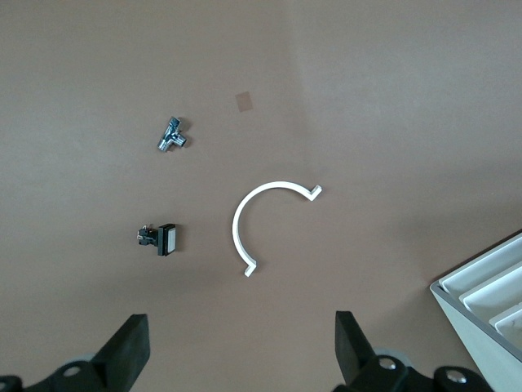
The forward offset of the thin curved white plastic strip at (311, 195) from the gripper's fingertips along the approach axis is 0.37 m.
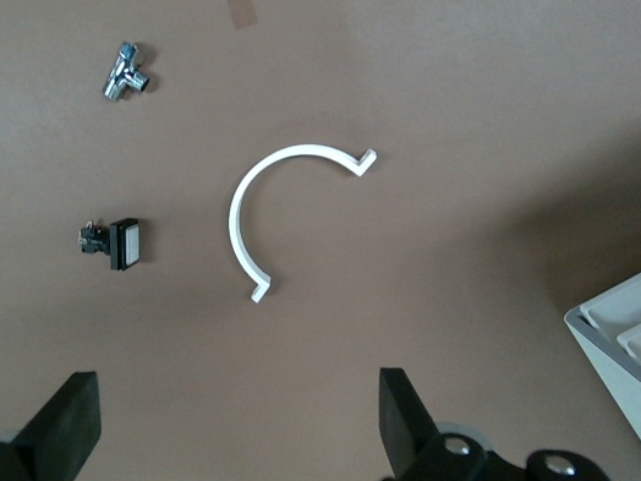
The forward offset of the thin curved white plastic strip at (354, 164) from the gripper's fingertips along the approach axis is 0.31 m.
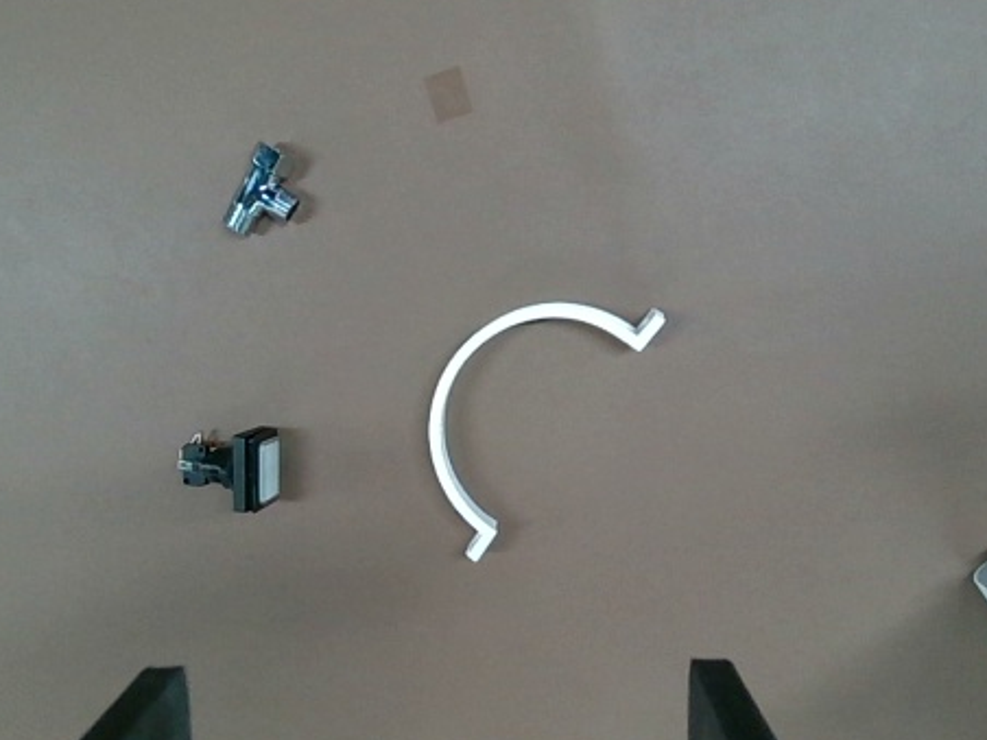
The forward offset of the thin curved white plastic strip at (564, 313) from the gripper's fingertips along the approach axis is 0.37 m.
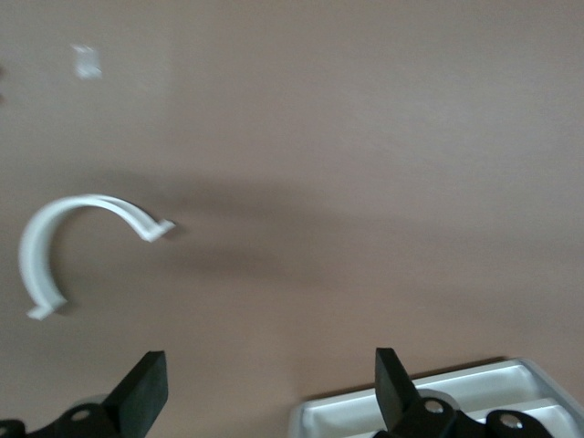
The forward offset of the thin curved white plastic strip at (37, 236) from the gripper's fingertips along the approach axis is 0.24 m.
